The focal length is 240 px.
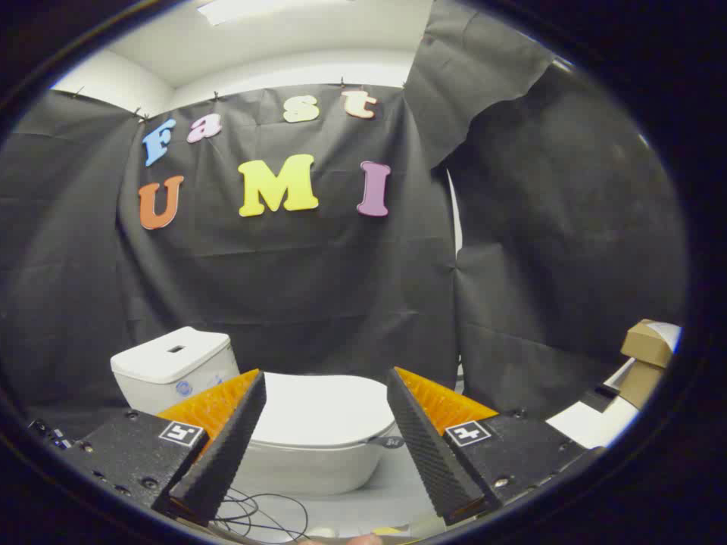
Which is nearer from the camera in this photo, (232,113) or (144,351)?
(144,351)

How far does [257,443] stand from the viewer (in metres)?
0.351

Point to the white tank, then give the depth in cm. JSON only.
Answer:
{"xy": [172, 365], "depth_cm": 37.9}

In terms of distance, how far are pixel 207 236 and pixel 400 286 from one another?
107.5 cm

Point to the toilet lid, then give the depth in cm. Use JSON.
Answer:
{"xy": [322, 409], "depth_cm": 50.3}

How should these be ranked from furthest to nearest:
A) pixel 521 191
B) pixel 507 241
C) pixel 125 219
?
pixel 125 219 → pixel 507 241 → pixel 521 191

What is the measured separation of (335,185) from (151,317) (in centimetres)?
145.0

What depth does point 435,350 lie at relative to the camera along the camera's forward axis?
1.197 meters

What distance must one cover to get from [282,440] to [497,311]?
0.858 metres

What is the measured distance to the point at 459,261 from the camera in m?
1.109

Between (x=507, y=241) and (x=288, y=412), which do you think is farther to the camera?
(x=507, y=241)

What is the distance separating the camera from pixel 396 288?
1252 mm

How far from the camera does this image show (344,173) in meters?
1.168

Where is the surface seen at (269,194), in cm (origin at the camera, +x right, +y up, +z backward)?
(-45.9, 45.2, -110.0)

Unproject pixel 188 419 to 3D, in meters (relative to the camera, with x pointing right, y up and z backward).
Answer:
(-0.076, -0.079, -0.069)

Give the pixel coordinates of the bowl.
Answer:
(310, 465)

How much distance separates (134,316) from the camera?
38.83 inches

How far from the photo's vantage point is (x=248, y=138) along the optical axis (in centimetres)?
107.4

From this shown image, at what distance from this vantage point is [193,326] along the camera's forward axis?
43.45 inches

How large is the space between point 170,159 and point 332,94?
3.744 ft
